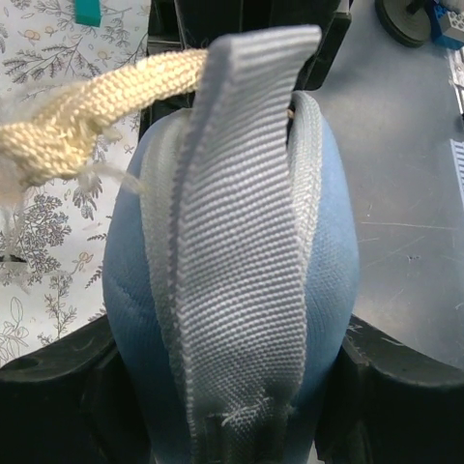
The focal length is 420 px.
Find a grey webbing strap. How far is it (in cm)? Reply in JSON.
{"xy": [236, 263], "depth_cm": 6.4}
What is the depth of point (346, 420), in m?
0.077
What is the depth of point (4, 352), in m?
0.318
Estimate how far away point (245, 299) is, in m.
0.065
